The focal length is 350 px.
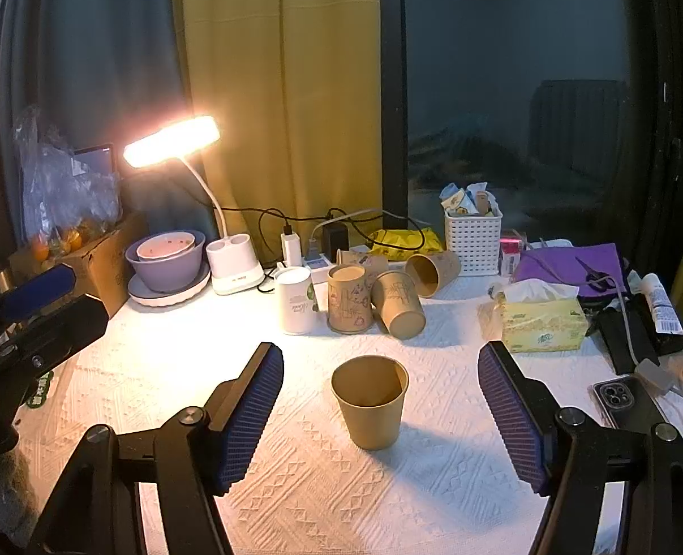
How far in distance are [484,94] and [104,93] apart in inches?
33.27

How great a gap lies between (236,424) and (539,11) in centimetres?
101.3

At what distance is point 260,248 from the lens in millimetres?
681

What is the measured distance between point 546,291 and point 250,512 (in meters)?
0.435

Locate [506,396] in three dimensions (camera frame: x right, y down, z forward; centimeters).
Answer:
(4.5, 3.4, 8.6)

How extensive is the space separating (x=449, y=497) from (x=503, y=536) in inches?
2.50

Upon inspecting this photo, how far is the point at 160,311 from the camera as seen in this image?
0.564 m

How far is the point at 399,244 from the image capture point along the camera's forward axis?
61.7 cm

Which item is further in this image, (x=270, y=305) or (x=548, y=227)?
(x=548, y=227)

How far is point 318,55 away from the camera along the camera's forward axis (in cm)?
53.8

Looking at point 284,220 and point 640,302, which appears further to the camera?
point 284,220

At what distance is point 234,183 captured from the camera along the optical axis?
2.064ft

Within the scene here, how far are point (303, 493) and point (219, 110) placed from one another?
0.610 metres

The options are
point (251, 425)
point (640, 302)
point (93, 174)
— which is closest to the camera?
point (251, 425)

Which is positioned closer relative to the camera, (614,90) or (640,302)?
(640,302)

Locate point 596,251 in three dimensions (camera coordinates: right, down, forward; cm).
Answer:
(47.1, -4.2, 51.8)

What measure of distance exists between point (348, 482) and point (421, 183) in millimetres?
645

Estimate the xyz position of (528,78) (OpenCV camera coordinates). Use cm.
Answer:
(45.2, -49.2, 66.6)

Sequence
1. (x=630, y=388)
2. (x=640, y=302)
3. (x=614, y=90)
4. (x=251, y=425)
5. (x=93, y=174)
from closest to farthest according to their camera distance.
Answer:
(x=251, y=425)
(x=630, y=388)
(x=640, y=302)
(x=93, y=174)
(x=614, y=90)

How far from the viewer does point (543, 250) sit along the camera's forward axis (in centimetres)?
56.1

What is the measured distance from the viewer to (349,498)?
0.268 meters

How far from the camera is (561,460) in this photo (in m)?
0.059

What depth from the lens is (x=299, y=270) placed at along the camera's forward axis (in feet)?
1.672
